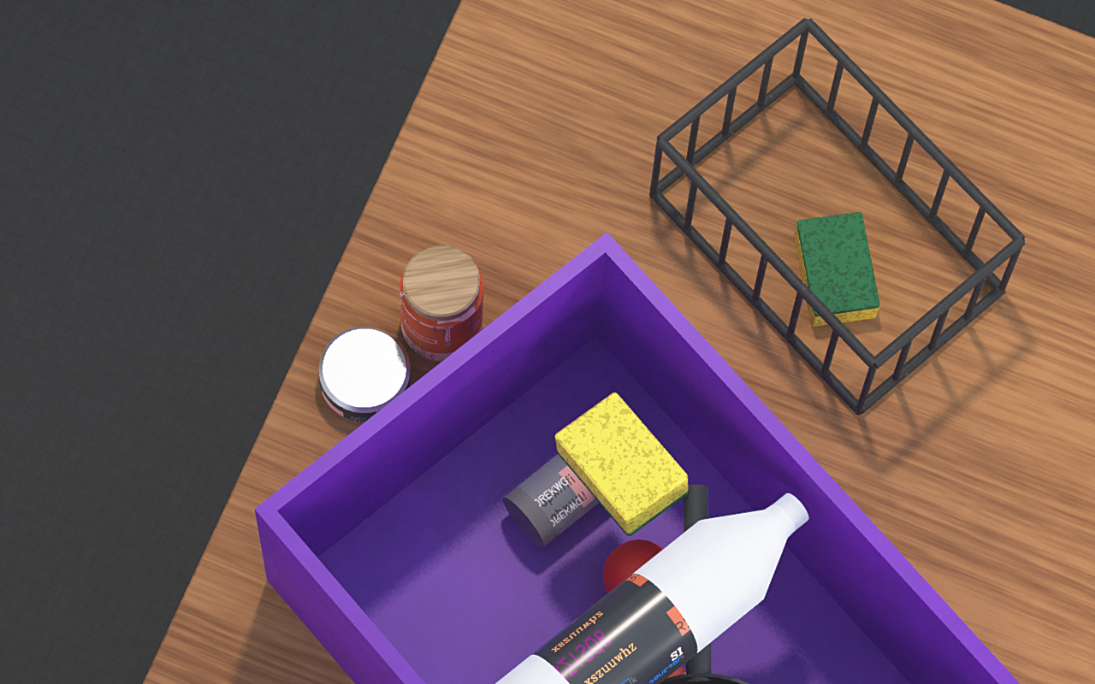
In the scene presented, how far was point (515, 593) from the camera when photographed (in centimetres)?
329.8

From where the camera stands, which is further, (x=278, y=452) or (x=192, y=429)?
(x=192, y=429)

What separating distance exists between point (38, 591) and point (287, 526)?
1193mm

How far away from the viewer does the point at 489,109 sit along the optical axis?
11.370ft

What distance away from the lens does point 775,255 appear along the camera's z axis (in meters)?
3.27

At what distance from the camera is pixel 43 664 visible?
418.4 centimetres

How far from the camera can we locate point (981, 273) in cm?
327.3

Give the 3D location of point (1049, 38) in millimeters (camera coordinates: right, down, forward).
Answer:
(489, -296, 3506)

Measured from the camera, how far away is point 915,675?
3.25 meters

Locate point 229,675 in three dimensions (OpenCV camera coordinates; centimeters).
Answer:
(-28.9, 30.3, 326.8)

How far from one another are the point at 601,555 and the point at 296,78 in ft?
4.26

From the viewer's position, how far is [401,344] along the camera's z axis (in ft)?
10.98

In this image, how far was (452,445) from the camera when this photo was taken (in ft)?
10.92

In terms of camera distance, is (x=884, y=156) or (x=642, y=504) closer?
(x=642, y=504)

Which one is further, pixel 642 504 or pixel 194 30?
pixel 194 30

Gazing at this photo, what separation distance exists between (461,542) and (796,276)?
393mm

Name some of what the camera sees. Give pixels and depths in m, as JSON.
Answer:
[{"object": "can", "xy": [363, 372], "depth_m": 3.334}]

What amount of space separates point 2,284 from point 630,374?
4.005 ft
